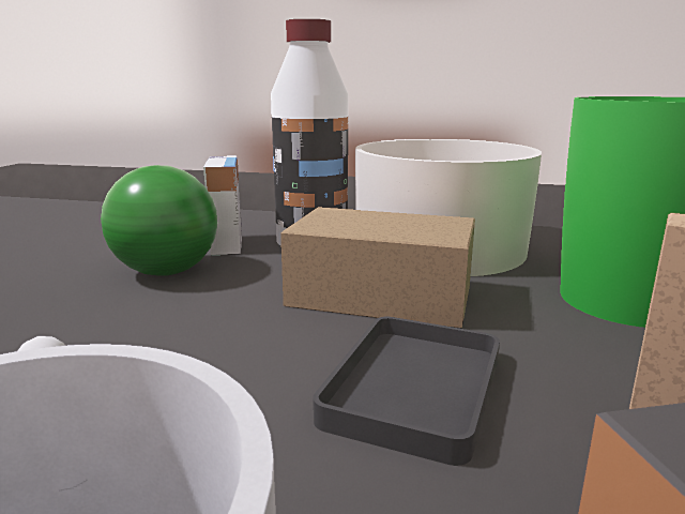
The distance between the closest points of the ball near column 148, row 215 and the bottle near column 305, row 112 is 2 inches.
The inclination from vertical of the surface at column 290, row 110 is 0 deg.
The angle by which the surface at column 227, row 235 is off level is 90 deg.
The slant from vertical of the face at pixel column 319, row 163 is 0 deg.
